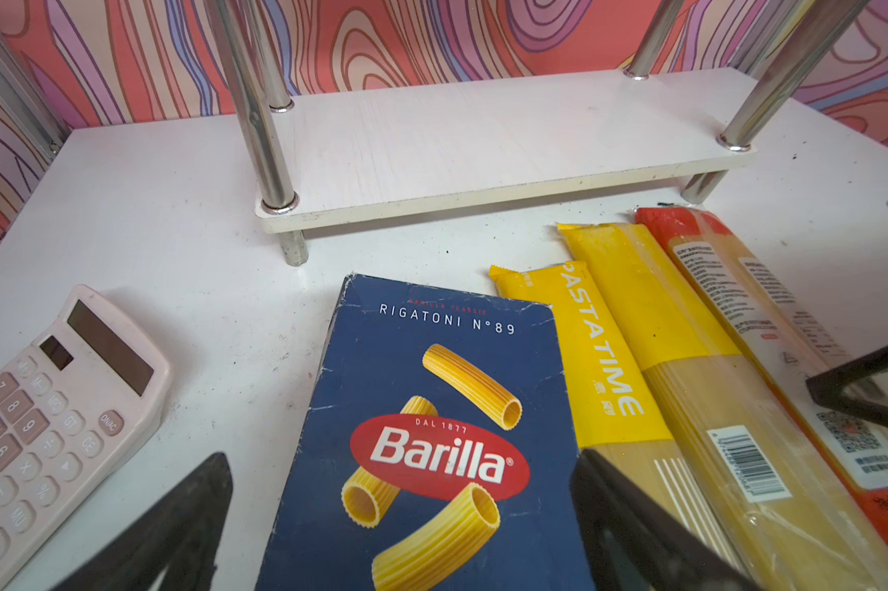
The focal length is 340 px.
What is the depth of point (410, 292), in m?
0.230
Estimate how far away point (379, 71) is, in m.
0.549
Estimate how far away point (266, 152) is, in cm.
24.6
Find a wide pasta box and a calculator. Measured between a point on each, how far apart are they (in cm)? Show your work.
Wide pasta box: at (428, 489), depth ≈ 16.0 cm
Calculator: at (4, 466), depth ≈ 20.9 cm
Offset in the image plane ≈ 25.4 cm
Depth offset = 20.9 - 16.0 = 4.9 cm
Distance = sqrt(offset in the image plane^2 + depth offset^2) = sqrt(25.4^2 + 4.9^2) = 25.9 cm
